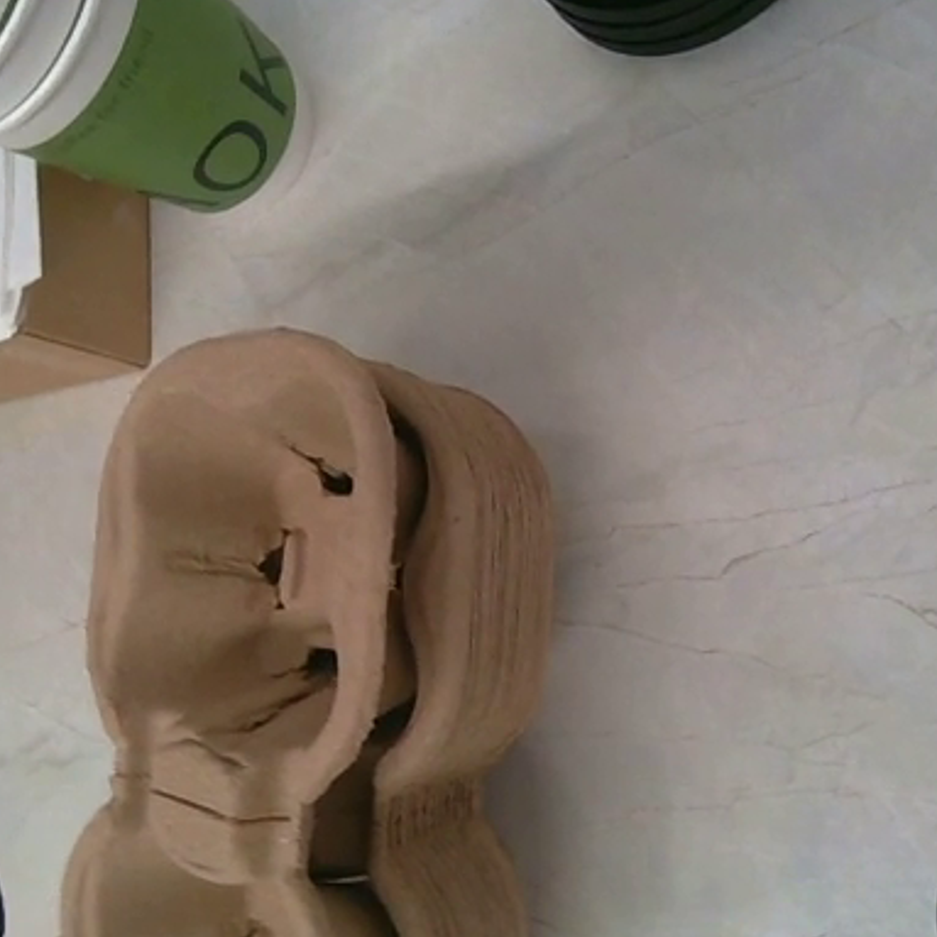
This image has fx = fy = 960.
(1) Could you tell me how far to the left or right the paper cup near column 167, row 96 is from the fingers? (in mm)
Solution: 89 to the left
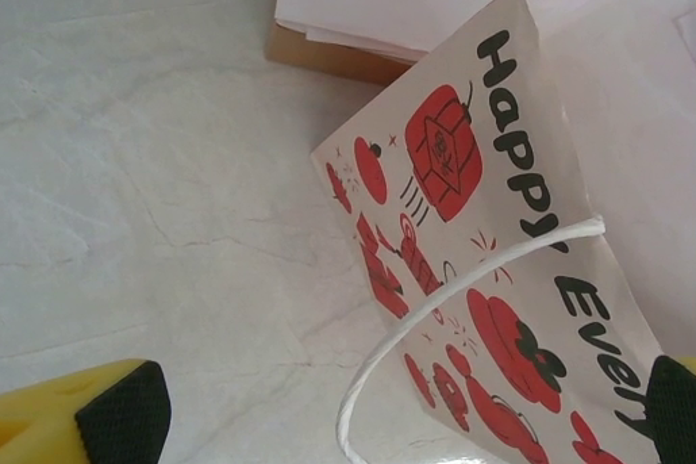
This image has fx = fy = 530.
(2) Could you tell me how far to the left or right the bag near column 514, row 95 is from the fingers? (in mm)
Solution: 32 to the right
